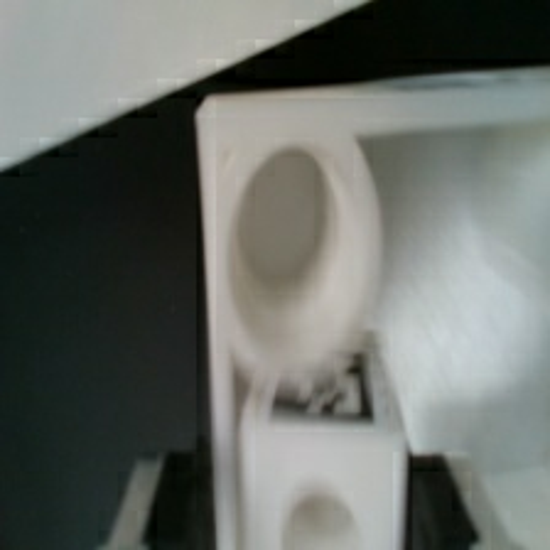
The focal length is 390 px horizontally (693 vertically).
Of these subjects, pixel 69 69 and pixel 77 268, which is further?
pixel 77 268

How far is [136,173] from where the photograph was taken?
110mm

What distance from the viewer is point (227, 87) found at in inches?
4.15

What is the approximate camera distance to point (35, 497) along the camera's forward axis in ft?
0.41

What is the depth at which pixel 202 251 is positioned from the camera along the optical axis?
0.11 metres

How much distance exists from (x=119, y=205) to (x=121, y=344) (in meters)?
0.02

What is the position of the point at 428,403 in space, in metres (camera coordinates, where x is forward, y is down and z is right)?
(0.101, 0.020, 0.039)

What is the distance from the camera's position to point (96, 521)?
4.98 inches

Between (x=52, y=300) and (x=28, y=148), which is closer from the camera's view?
(x=28, y=148)

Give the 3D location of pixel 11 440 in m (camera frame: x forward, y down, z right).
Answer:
(0.122, 0.030, -0.084)

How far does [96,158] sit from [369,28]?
7.7cm

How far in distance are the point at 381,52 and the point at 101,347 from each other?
0.09 metres

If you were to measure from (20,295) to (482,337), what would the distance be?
0.13 metres

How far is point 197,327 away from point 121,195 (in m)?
0.03

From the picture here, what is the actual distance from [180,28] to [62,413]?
3.11 inches

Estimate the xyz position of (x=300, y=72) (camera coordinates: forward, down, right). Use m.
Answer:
(0.106, -0.030, 0.006)

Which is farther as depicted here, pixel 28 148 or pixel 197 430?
pixel 197 430

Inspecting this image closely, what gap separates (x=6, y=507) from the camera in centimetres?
12.6

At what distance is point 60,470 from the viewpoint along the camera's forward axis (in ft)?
0.40

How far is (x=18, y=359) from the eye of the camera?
0.12 meters

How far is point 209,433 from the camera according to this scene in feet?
0.40
